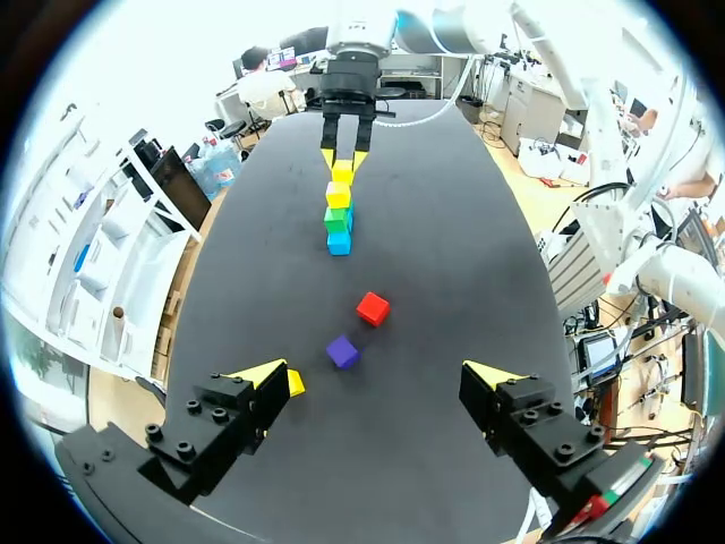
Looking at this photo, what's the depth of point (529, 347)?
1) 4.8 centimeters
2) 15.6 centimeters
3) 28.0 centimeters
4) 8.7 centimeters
3) 28.0 centimeters
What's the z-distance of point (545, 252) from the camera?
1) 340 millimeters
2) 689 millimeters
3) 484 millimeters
2) 689 millimeters
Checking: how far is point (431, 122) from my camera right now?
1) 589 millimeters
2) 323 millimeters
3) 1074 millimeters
1) 589 millimeters
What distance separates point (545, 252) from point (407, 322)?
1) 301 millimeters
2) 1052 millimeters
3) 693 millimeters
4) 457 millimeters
3) 693 millimeters
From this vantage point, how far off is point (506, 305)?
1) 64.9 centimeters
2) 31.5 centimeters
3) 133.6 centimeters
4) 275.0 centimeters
2) 31.5 centimeters
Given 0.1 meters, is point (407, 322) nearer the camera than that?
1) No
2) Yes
1) No
